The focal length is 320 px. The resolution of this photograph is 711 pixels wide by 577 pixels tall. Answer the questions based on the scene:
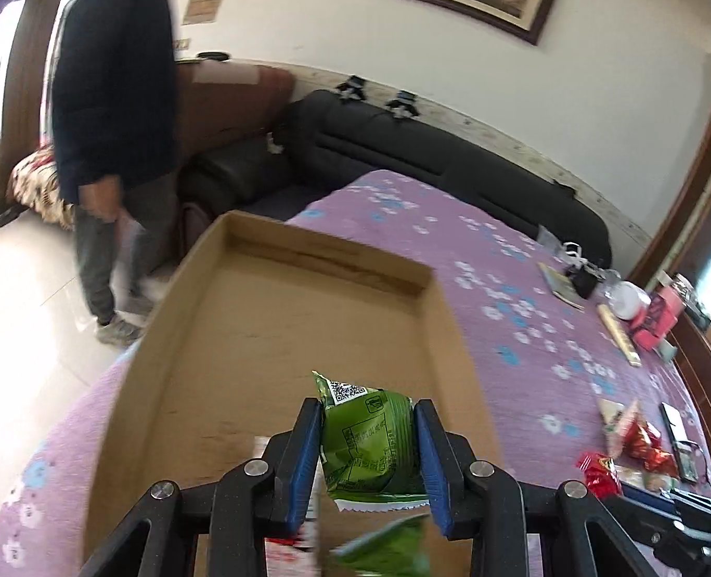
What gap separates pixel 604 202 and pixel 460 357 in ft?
6.207

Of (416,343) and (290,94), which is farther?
(290,94)

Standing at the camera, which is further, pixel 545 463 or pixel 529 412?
pixel 529 412

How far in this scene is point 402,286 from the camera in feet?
0.998

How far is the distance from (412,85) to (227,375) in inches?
68.78

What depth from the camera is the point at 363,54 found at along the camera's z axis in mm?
1406

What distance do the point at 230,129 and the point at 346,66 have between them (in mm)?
749

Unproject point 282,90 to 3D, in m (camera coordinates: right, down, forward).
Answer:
(-0.392, -1.070, 1.445)

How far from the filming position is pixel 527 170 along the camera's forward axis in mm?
1434

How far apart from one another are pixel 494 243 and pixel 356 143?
107.9 centimetres

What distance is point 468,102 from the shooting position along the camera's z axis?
4.625 feet

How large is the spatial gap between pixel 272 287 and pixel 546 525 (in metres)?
0.240

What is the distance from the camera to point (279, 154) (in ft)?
4.550

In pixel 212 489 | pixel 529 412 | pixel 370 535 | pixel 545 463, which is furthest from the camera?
pixel 529 412

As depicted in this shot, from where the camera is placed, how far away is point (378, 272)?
0.975 feet

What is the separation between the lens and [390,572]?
0.094 meters

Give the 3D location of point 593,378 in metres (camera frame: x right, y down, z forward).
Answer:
(0.313, 0.110, 0.321)

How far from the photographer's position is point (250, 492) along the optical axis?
6.4 centimetres

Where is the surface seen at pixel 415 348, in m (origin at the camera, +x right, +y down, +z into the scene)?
(0.050, 0.050, 0.260)

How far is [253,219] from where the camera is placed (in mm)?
260

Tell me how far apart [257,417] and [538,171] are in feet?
5.994

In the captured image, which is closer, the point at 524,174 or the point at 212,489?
the point at 212,489

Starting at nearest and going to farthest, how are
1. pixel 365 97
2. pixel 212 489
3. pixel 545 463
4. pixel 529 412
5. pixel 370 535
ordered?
pixel 212 489 → pixel 370 535 → pixel 545 463 → pixel 529 412 → pixel 365 97
